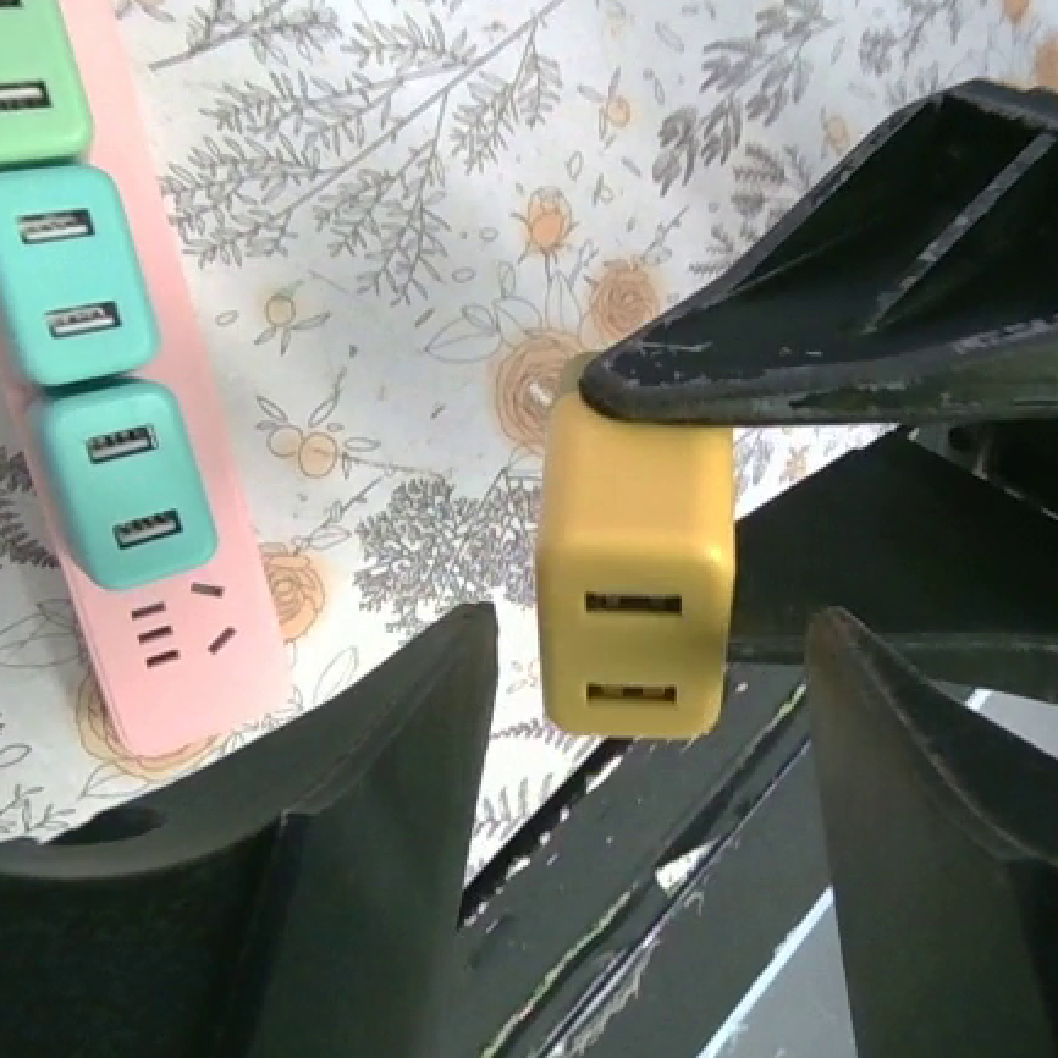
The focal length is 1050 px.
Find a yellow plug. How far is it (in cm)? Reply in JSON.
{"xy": [636, 519], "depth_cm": 13.3}
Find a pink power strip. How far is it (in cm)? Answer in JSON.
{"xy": [184, 634], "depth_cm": 26.1}
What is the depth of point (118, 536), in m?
0.210
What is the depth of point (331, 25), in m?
0.296
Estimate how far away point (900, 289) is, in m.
0.150
